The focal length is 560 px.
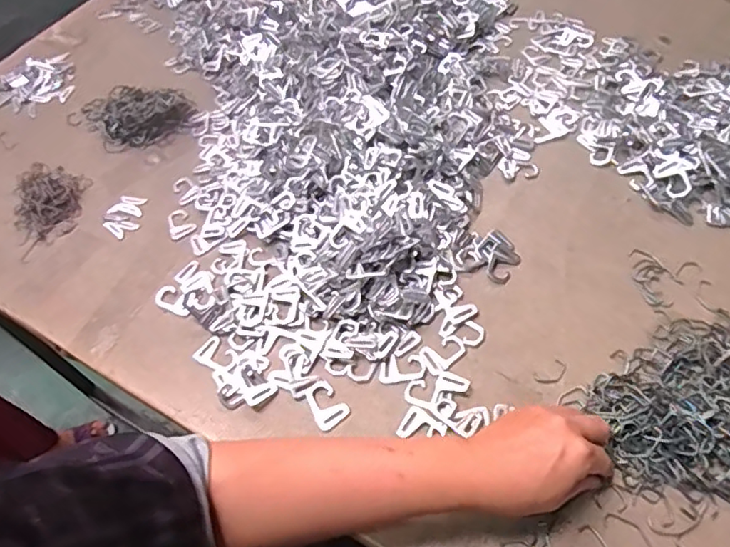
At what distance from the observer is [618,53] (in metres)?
0.778

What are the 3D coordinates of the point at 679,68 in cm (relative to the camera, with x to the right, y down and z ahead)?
(42.0, -27.5, 74.2)

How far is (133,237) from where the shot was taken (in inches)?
25.74

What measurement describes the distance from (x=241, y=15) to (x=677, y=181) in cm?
65.4

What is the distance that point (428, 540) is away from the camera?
0.434 m

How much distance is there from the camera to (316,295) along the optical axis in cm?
55.9

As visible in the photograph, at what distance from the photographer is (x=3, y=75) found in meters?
0.874

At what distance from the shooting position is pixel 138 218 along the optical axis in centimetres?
67.1

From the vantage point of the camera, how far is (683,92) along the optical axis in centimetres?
69.8

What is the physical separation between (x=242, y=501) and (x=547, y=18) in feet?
2.632

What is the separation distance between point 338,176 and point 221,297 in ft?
0.610

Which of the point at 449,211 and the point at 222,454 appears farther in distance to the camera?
the point at 449,211

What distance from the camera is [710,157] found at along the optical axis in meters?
0.608

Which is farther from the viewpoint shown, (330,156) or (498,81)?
(498,81)

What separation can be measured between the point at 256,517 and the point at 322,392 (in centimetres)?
15.9

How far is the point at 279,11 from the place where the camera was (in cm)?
83.9

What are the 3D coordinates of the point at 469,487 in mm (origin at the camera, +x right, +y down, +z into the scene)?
(72, 148, 384)

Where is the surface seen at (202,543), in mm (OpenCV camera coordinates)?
(-99, 166, 340)

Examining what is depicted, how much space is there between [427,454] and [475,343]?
16.3 cm

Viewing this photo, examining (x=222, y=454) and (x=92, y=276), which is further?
(x=92, y=276)

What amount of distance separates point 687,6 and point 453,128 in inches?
17.94

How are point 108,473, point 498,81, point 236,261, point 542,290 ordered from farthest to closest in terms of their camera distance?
1. point 498,81
2. point 236,261
3. point 542,290
4. point 108,473

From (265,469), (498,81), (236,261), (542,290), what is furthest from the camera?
(498,81)
